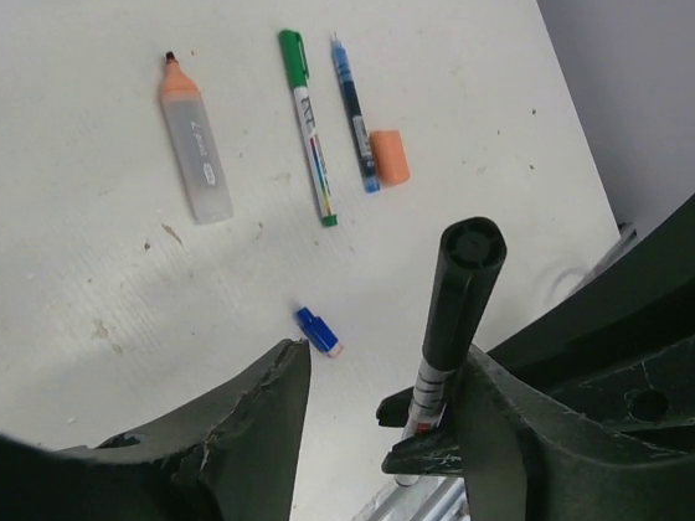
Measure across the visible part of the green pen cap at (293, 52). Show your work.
Real span ≈ 3.9 cm
Opposite edges: (289, 30), (300, 86)
Span in pixels = √((300 - 289)² + (86 - 30)²) = 57 px
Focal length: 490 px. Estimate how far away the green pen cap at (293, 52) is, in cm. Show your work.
Distance from the camera = focal length · real span / span in pixels = 490 · 3.9 / 57 = 33.5 cm
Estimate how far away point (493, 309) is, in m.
0.45
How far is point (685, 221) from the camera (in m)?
0.13
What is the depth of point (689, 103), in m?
0.53
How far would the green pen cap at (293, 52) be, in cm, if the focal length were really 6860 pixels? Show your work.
Distance from the camera = focal length · real span / span in pixels = 6860 · 3.9 / 57 = 469.4 cm
